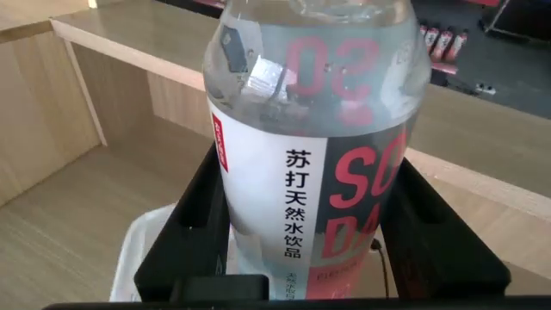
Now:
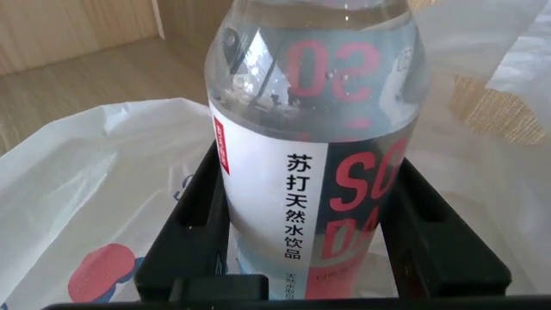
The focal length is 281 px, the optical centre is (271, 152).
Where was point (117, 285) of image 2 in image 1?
hidden
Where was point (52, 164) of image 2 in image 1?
[96, 245]
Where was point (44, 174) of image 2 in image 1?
[96, 251]
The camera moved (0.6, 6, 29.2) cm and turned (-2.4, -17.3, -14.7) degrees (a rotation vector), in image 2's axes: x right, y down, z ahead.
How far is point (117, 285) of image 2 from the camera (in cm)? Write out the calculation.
Match in image 1: hidden, so can't triangulate
Depth by eye ≈ 15.2 cm
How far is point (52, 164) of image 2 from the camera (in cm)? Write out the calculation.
Match in image 1: (96, 245)
Lens distortion: small
With the camera's turn undone = (96, 245) rotated by (2.4, 17.3, 14.7) degrees = (185, 190)
Shift in x = 185 − 52 = 133 px
Pixels from centre = 185 − 271 = -86 px
Depth = (focal length × move right − pixels from centre × move ahead) / shift = (281 × 0.6 − (-86) × 29.2) / 133 = (168.6 − (-2511.2)) / 133 = 2679.8 / 133 = 20.1 cm
